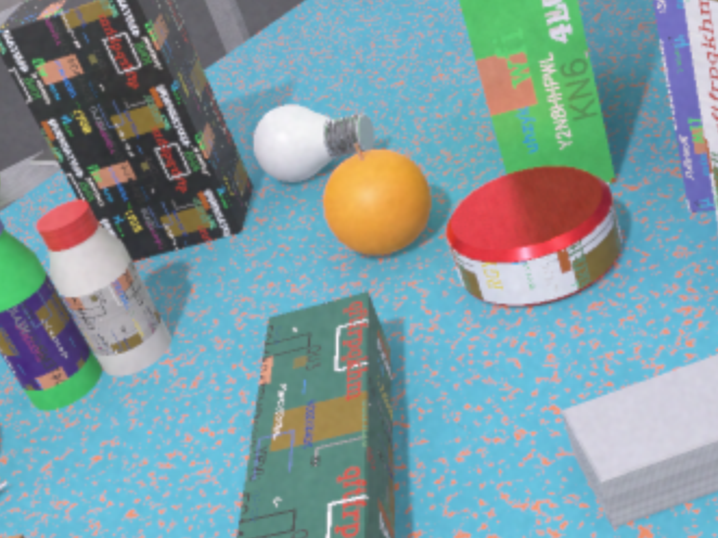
Does the block at pixel (697, 430) fall at a range of less than 20 cm from the camera?
Options: No | Yes
No
Would you say the box at pixel (129, 109) is behind the surface at (287, 406), depth-wise, from the camera's view?
Options: Yes | No
Yes
Need depth of the surface at (523, 176) from the camera.
Options: 107.9 cm | 55.0 cm
55.0 cm
